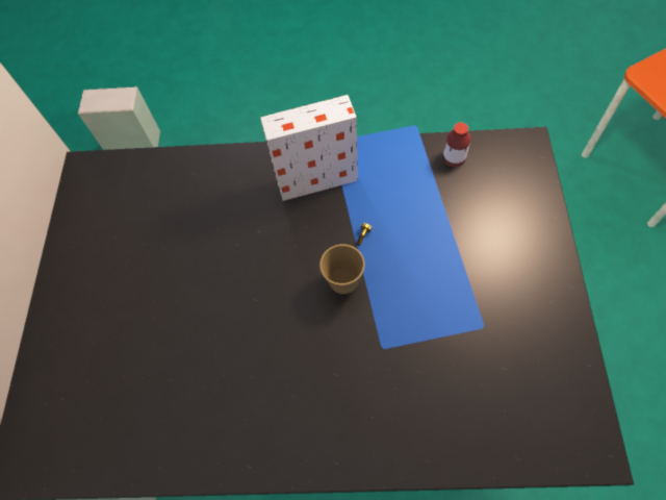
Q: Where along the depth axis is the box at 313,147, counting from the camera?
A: 109.3 cm
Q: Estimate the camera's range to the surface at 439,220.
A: 118.3 cm
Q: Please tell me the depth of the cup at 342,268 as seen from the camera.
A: 114.2 cm
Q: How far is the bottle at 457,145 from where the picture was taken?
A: 117.6 cm
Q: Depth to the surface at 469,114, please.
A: 241.8 cm
